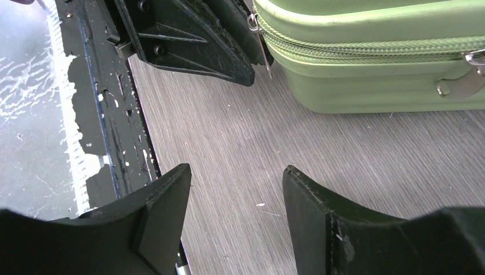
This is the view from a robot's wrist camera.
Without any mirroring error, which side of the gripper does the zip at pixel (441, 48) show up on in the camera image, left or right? right
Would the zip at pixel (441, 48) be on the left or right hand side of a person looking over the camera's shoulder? right
